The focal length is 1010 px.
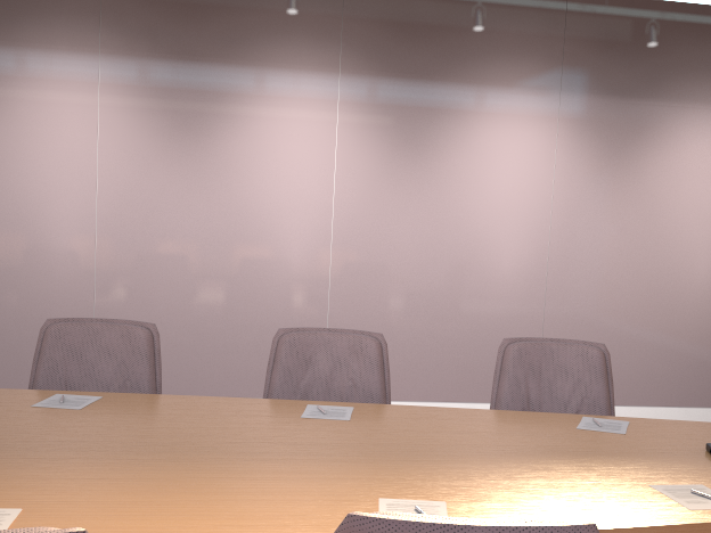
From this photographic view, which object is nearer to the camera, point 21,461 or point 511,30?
point 21,461

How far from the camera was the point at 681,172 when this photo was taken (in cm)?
727

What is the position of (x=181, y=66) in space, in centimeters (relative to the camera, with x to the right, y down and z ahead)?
(-113, -130, 674)

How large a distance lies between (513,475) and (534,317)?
447cm

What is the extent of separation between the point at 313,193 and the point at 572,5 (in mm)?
2226

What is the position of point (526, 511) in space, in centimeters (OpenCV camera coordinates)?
(43, 61, 247)

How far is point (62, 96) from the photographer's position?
6.65m

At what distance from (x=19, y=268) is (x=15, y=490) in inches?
176

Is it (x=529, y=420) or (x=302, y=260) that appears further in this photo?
(x=302, y=260)

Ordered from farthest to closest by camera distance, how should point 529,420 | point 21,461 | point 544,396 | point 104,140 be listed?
point 104,140 → point 544,396 → point 529,420 → point 21,461

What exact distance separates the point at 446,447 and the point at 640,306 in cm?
456

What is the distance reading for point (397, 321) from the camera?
23.1ft

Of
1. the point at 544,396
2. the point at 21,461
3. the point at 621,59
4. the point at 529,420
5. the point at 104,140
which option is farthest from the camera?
the point at 621,59

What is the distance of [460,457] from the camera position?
9.83ft

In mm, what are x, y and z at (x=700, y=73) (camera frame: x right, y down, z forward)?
(2470, -1382, 7239)

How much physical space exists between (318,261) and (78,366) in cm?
296

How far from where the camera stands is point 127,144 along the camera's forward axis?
673cm

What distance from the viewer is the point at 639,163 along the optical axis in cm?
722

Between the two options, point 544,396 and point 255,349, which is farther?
point 255,349

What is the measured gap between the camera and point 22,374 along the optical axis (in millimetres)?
6732

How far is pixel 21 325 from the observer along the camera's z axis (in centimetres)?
671

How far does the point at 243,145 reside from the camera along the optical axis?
269 inches

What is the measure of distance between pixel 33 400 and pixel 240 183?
3484mm
